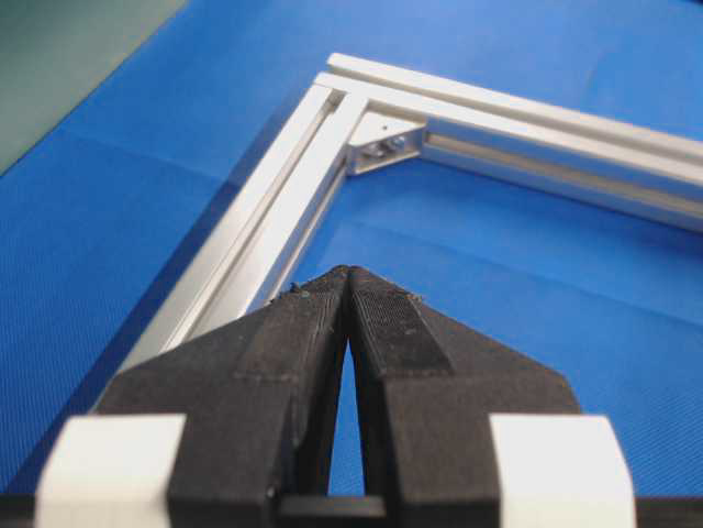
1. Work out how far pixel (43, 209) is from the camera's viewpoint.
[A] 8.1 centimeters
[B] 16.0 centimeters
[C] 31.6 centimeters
[C] 31.6 centimeters
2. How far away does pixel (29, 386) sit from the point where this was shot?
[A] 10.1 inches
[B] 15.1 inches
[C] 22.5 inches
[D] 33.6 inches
[A] 10.1 inches
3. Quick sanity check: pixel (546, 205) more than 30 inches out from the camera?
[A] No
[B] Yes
[A] No
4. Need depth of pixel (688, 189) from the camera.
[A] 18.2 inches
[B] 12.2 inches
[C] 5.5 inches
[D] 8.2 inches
[B] 12.2 inches
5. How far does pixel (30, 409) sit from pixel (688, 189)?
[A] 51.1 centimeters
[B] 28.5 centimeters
[B] 28.5 centimeters
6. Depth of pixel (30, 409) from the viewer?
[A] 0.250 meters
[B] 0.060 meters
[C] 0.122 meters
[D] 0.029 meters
[A] 0.250 meters
